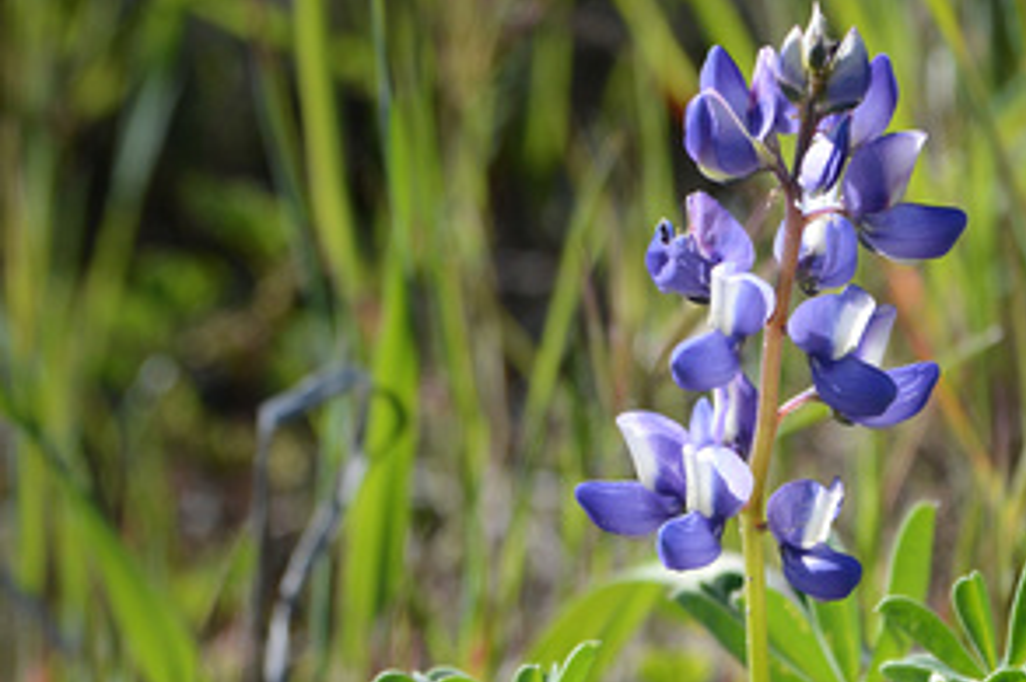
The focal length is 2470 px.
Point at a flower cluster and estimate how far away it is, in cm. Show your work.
Pixel: (740, 306)
Edges: (705, 564), (852, 33)
Span in pixels = √((852 − 705)² + (564 − 33)²) = 551 px
True span ≈ 6.7 cm
Distance = focal length × true span ÷ span in pixels = 2470 × 6.7 ÷ 551 = 30.0 cm
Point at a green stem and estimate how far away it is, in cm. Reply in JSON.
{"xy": [754, 592], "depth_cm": 30.5}
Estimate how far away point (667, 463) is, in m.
0.305
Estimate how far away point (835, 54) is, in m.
0.294
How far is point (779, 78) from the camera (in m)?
0.297
